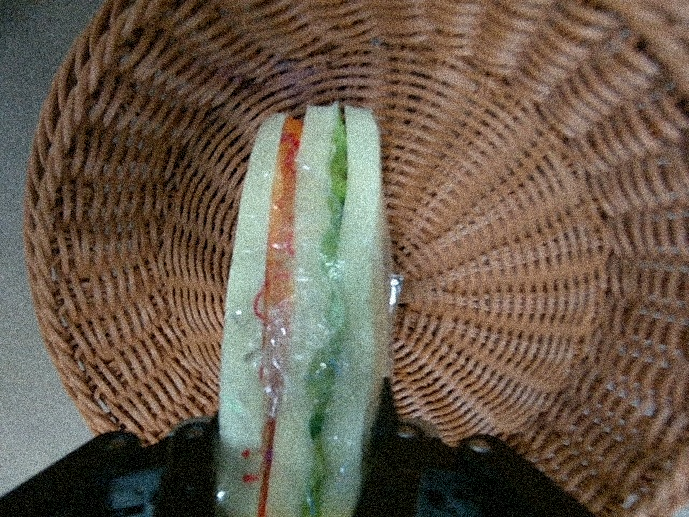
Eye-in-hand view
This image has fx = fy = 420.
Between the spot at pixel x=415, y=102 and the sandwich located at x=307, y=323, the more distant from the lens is the spot at pixel x=415, y=102.
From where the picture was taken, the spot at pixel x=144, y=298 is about 0.219 meters away.
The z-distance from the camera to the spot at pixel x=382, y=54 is 0.173 meters.
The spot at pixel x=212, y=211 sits 0.206 meters from the camera.
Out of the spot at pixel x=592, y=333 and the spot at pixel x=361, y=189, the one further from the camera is the spot at pixel x=592, y=333.
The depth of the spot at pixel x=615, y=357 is 0.186 meters.
